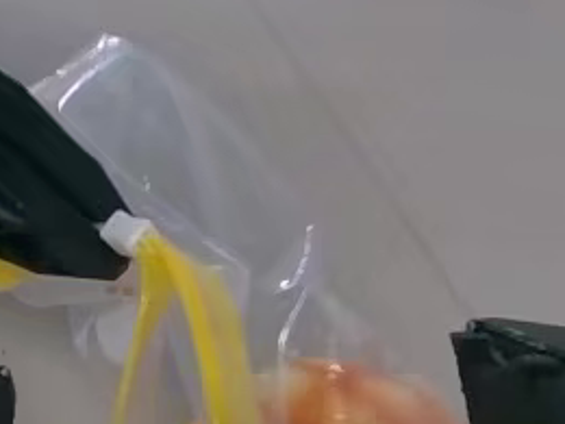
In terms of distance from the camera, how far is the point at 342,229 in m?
0.319

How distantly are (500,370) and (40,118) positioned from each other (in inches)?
4.42

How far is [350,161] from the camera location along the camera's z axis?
348 millimetres

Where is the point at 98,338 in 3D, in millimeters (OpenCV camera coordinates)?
(-56, 38, 256)

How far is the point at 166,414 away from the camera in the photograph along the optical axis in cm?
24.8

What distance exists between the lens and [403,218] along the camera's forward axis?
1.104 feet

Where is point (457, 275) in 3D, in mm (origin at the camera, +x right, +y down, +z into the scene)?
(63, 24, 326)

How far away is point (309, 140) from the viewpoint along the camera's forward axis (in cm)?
34.8

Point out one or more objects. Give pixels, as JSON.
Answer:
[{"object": "clear plastic bag", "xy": [190, 307]}]

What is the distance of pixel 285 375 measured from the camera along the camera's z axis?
0.241 metres

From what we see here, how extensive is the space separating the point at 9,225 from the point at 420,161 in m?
0.234

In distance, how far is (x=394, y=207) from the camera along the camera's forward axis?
1.112 ft

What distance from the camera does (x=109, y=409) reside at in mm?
242

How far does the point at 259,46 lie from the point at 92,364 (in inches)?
7.14
